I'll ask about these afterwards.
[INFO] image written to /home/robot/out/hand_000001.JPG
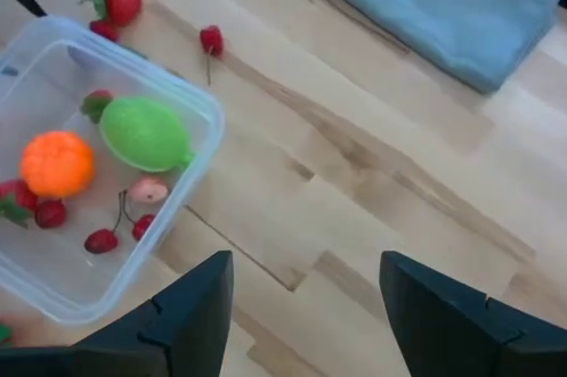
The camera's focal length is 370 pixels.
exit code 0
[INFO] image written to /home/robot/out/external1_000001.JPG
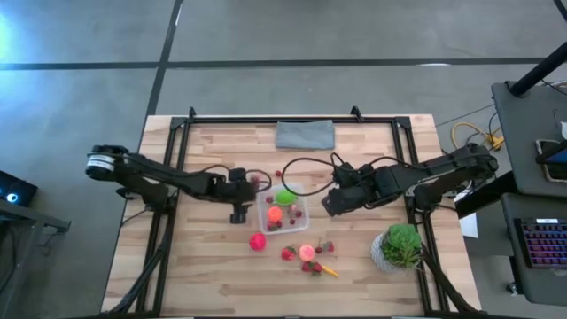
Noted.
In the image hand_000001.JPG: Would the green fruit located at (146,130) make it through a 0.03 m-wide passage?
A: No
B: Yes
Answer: A
